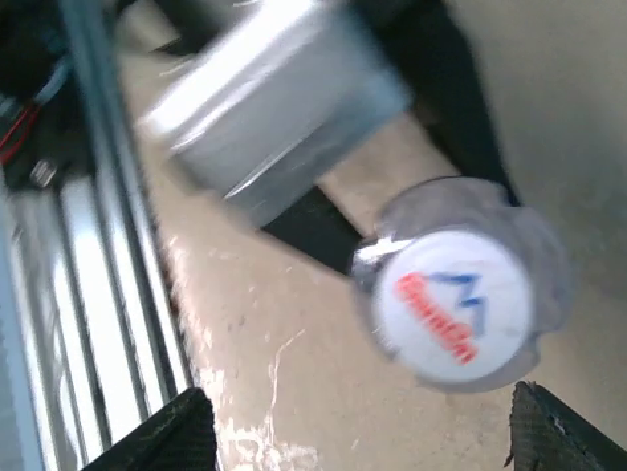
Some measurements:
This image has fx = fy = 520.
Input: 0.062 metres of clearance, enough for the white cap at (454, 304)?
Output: yes
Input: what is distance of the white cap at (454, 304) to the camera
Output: approximately 103 millimetres
